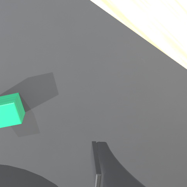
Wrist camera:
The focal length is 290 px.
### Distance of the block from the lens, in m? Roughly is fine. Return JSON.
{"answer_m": 0.26}

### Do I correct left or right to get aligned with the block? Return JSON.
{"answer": "left"}

